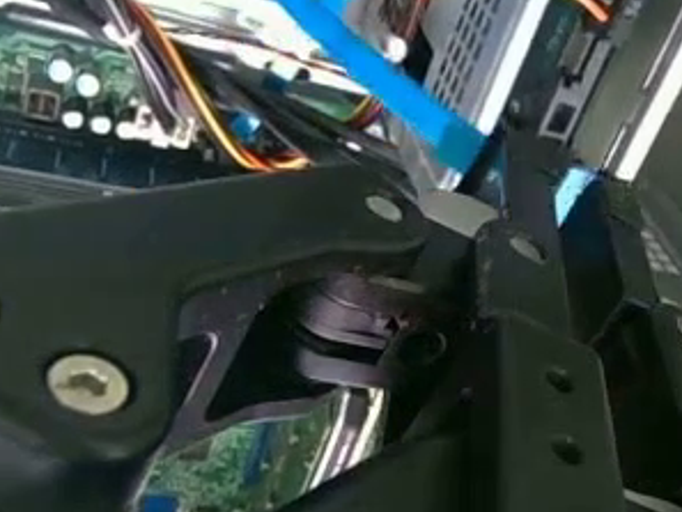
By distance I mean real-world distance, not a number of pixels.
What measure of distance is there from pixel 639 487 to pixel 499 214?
0.156ft

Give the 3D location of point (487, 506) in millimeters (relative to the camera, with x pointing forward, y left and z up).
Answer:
(73, -12, -20)

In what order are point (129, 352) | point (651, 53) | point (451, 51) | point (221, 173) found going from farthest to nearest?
1. point (221, 173)
2. point (451, 51)
3. point (651, 53)
4. point (129, 352)

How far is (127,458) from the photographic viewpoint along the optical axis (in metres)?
0.069

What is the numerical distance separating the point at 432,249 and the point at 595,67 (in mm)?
112

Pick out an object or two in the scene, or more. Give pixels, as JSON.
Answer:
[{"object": "flat blue disk wire", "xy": [366, 58]}]

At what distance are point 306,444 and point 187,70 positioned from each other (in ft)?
0.537

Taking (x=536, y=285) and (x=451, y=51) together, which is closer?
(x=536, y=285)

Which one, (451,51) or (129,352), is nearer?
(129,352)

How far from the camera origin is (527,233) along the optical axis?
4.97 inches

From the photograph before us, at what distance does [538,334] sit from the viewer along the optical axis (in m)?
0.095

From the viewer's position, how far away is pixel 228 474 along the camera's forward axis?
1.520 feet

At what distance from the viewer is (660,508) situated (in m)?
0.089

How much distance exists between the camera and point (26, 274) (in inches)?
3.14

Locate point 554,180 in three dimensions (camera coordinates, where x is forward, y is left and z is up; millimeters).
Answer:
(147, -35, 12)

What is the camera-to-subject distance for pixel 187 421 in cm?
9.7

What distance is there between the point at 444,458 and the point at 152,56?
8.67 inches

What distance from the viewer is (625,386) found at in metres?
0.116
